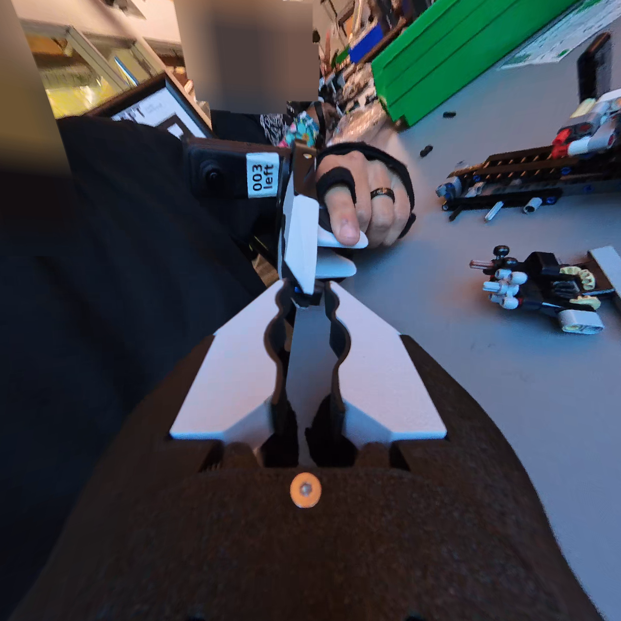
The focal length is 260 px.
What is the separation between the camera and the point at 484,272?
0.153m

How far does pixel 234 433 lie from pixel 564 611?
0.064 meters

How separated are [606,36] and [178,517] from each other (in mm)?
273

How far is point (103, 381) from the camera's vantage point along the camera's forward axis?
0.225 meters

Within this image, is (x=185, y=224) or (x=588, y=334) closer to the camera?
(x=588, y=334)

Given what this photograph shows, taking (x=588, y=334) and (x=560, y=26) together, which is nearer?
(x=588, y=334)

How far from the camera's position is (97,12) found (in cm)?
257.6

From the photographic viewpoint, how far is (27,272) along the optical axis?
8.23 inches

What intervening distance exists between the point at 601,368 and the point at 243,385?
0.494ft

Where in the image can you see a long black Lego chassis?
[504,181]

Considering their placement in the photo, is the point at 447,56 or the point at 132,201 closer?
the point at 132,201

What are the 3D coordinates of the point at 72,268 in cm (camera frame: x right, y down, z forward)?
(-21.0, -3.7, 23.0)

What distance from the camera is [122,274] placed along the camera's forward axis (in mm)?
254

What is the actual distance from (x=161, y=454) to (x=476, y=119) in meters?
0.442

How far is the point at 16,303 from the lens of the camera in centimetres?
20.1

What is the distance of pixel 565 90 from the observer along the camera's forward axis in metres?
0.247

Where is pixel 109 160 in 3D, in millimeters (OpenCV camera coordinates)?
(-218, -162, 283)

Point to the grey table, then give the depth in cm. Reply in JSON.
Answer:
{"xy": [475, 362], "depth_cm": 14.7}

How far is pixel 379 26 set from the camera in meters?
2.052

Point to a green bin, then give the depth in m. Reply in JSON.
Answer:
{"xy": [453, 50], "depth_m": 0.380}
